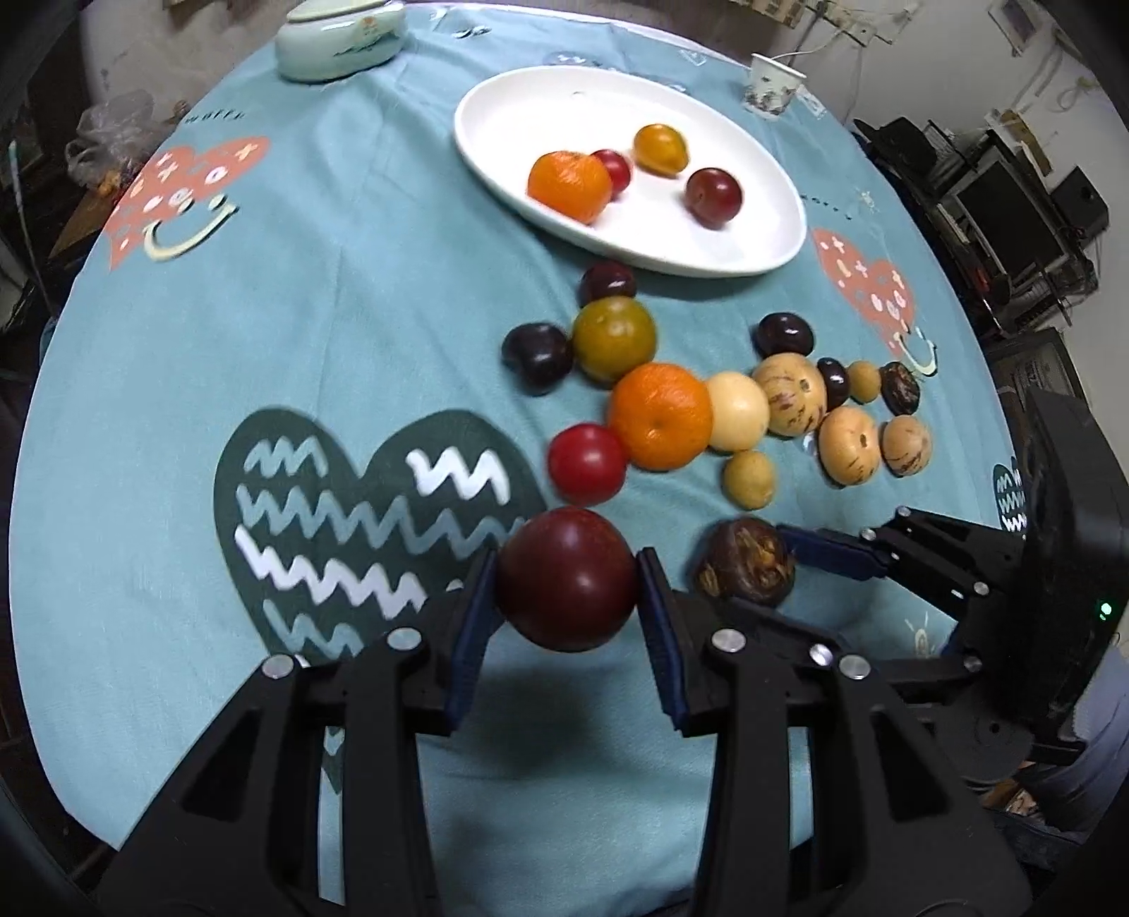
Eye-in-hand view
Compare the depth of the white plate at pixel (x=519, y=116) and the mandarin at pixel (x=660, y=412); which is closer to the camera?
The mandarin, I think.
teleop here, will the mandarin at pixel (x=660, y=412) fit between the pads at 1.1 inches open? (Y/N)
N
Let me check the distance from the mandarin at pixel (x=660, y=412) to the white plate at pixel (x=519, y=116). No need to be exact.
The distance is about 0.26 meters.
